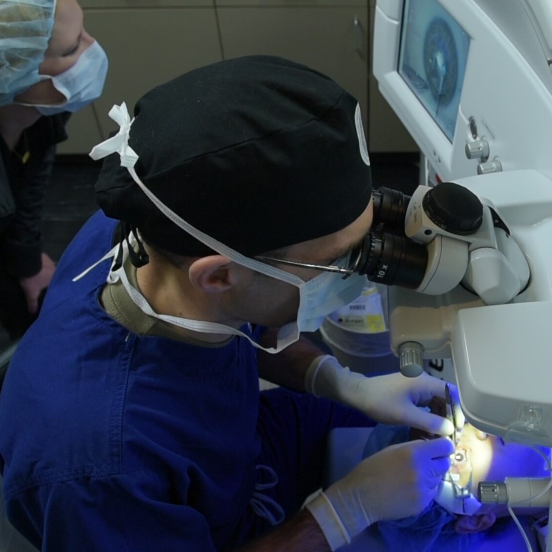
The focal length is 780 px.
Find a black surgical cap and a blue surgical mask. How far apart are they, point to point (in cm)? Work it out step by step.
Black surgical cap: pixel (242, 158), depth ≈ 63.0 cm
Blue surgical mask: pixel (79, 82), depth ≈ 108.9 cm
Offset across the image ≈ 34.4 cm
Depth offset = 108.9 - 63.0 = 45.9 cm
Straight-line distance = √(offset across the image² + depth offset²) = √(34.4² + 45.9²) = 57.4 cm
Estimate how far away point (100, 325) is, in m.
0.782
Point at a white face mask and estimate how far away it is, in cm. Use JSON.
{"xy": [309, 292], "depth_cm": 73.6}
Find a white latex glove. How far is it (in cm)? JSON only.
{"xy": [383, 488], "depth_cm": 85.1}
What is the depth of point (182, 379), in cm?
79.7
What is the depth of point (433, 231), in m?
0.642
